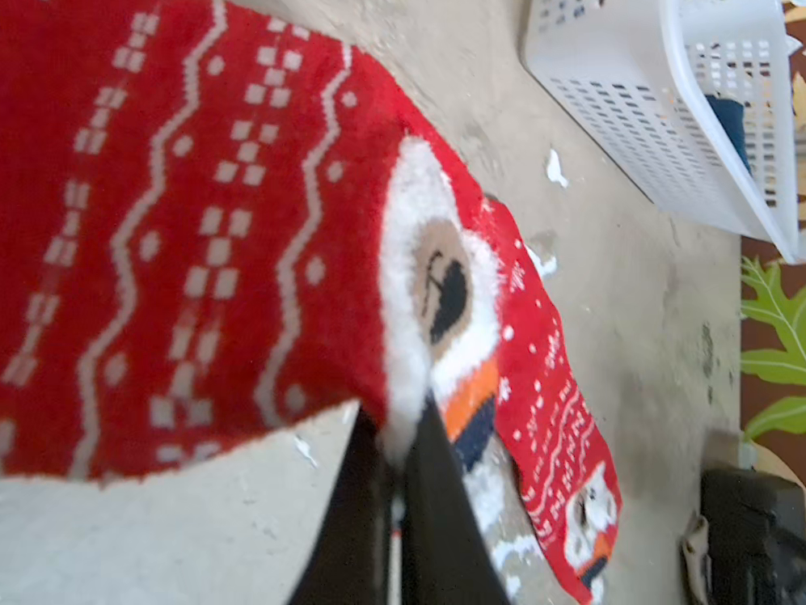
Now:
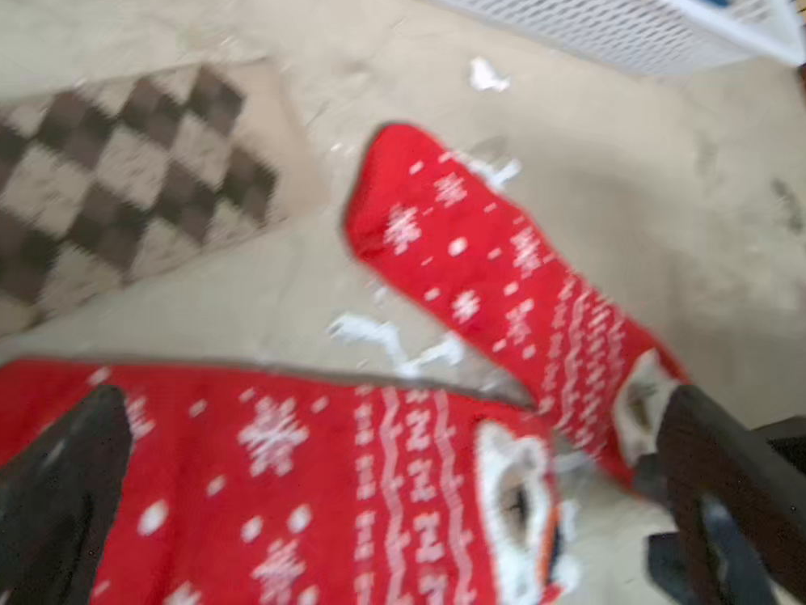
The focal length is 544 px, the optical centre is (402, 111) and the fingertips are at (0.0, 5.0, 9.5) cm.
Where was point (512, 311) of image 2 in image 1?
[533, 406]
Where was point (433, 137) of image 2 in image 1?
[512, 220]
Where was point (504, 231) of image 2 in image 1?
[543, 329]
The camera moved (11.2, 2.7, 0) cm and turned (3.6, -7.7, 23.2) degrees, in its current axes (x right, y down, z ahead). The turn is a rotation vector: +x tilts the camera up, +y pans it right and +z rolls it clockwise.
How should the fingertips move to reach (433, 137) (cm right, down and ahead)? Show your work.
Match in image 1: (512, 220)
Lens distortion: small
Without the rotation = (512, 220) rotated by (-3.6, 7.7, -23.2) degrees = (634, 190)
Shift in x = 634 − 433 = 201 px
Pixels from centre = 634 − 402 = 232 px
Depth = (focal length × move right − pixels from centre × move ahead) / shift = (544 × 11.2 − 232 × 0) / 201 = (6092.8 − 0) / 201 = 6092.8 / 201 = 30.3 cm
Right of the camera ≈ 1.7 cm
Down from the camera ≈ 1.3 cm
From the fingertips = (right, down, depth) − fingertips = (1.7, 1.3, 30.3) − (0.0, 5.0, 9.5) = (1.7, -3.7, 20.8) cm
Would the fingertips close on that exact spot? no
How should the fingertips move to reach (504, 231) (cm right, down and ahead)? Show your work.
Match in image 1: (543, 329)
Lens distortion: small
Without the rotation = (543, 329) rotated by (-3.6, 7.7, -23.2) degrees = (717, 287)
Shift in x = 717 − 504 = 213 px
Pixels from centre = 717 − 402 = 315 px
Depth = (focal length × move right − pixels from centre × move ahead) / shift = (544 × 11.2 − 315 × 0) / 213 = (6092.8 − 0) / 213 = 6092.8 / 213 = 28.6 cm
Right of the camera ≈ 5.3 cm
Down from the camera ≈ 5.9 cm
From the fingertips = (right, down, depth) − fingertips = (5.3, 5.9, 28.6) − (0.0, 5.0, 9.5) = (5.3, 0.9, 19.1) cm
Would the fingertips close on that exact spot? no
